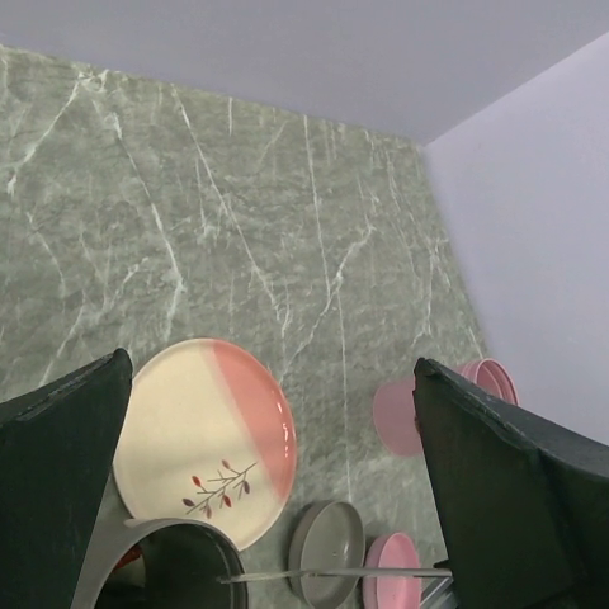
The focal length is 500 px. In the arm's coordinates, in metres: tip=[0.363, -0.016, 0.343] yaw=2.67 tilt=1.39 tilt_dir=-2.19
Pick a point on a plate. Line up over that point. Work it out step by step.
Plate: pixel (208, 444)
Going straight down, the gripper lands at: (11, 473)
Error right in the image ≈ 0.168 m
Error up in the image ≈ 0.045 m
Image right, in the arm's axes = (cos(yaw), sin(yaw)) = (cos(2.67), sin(2.67)) = (-0.891, 0.454)
Image up, in the arm's axes = (-sin(yaw), cos(yaw)) = (-0.454, -0.891)
Move = error right × image right + error up × image up = 0.168 × (-0.891, 0.454) + 0.045 × (-0.454, -0.891) = (-0.170, 0.036) m
New position = tip + move = (0.363, -0.016) + (-0.170, 0.036) = (0.193, 0.020) m
Distance to move = √((-0.170)² + 0.036²) = 0.174 m
Lined up before moving (within 0.02 m)? 0.174 ≥ 0.02, so no
